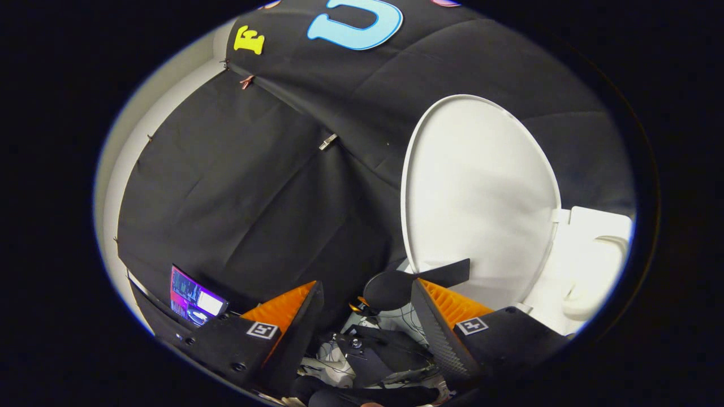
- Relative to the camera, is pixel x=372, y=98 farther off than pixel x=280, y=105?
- No
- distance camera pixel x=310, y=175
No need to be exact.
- 871 mm
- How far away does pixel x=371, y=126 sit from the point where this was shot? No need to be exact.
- 800 mm
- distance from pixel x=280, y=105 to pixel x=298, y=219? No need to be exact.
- 702 mm
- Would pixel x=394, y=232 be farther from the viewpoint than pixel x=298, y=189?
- Yes
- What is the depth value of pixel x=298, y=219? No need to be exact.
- 860 mm
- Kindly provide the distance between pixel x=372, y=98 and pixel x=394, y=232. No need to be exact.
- 905 mm
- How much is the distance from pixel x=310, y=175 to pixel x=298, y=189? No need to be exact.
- 102 mm
